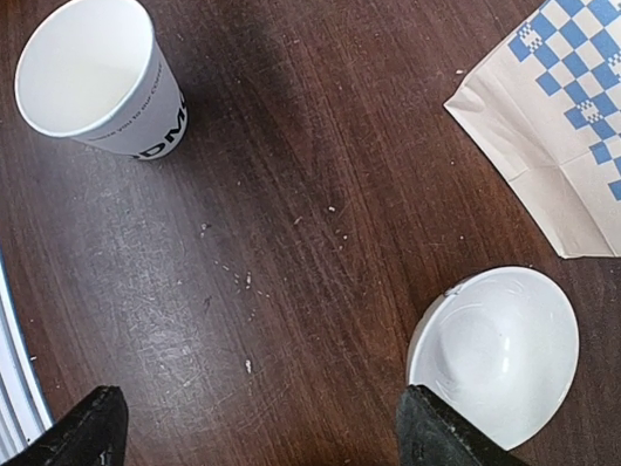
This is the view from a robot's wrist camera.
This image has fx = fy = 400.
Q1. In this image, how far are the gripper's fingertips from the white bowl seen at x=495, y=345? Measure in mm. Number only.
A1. 221

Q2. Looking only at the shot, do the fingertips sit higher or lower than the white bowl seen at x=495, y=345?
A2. lower

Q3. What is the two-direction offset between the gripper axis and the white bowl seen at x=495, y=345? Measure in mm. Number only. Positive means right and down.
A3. (166, 98)

